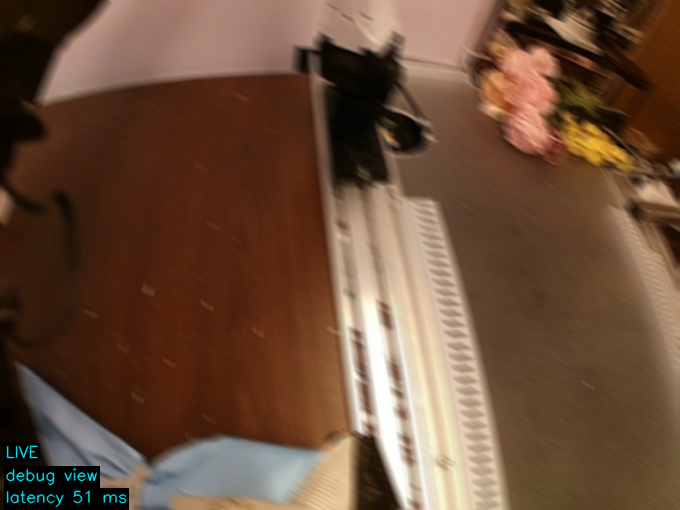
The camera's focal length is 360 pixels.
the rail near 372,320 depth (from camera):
328 millimeters
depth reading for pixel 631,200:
487 millimeters
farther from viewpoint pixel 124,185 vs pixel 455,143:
pixel 455,143
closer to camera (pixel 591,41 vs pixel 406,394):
pixel 406,394
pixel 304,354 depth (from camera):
304 millimeters
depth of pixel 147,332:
290 millimeters
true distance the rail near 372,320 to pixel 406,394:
75 millimeters
